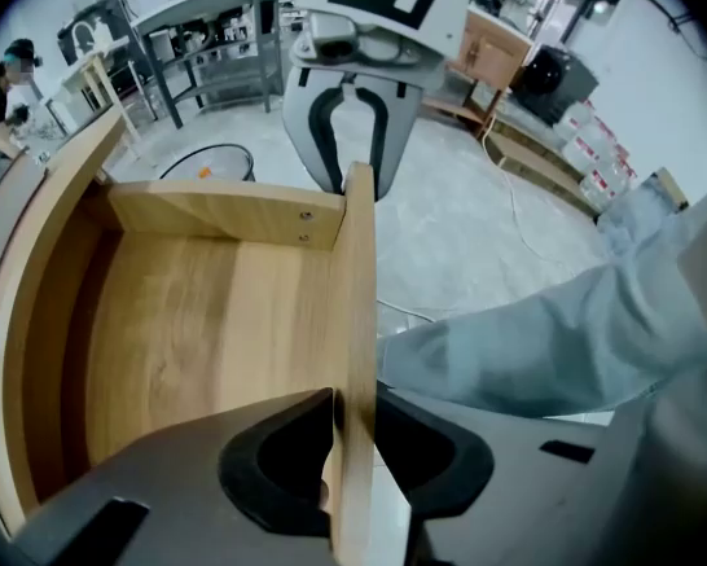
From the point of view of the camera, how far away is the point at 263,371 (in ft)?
0.45

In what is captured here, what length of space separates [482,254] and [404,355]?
52.3 cm

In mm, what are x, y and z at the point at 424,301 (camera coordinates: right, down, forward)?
(199, 50, 531)

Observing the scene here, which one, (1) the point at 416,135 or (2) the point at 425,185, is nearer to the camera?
(2) the point at 425,185

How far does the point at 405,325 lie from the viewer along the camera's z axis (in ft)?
1.64

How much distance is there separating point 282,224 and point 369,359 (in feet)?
0.39

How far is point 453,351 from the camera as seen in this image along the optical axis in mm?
261

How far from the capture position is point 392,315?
0.51 meters

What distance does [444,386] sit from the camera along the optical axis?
0.810ft

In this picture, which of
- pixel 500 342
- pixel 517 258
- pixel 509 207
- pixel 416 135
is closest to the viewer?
pixel 500 342

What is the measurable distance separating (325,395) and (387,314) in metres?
0.43

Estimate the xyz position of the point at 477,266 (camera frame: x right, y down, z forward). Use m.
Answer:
(0.419, -0.062, 0.603)

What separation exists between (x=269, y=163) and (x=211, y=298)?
2.529ft

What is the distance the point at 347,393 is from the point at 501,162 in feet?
4.61

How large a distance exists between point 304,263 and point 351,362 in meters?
0.10

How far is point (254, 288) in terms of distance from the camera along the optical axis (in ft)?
0.50

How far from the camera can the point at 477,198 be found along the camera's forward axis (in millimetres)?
750

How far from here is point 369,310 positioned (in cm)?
10.5

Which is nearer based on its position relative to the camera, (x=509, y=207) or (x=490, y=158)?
(x=509, y=207)

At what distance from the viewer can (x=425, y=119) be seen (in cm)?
102.9

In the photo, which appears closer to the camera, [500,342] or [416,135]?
[500,342]

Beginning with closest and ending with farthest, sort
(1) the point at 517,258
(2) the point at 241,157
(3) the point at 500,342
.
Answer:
(3) the point at 500,342, (2) the point at 241,157, (1) the point at 517,258

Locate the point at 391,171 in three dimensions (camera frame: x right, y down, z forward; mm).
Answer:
(31, -90, 145)
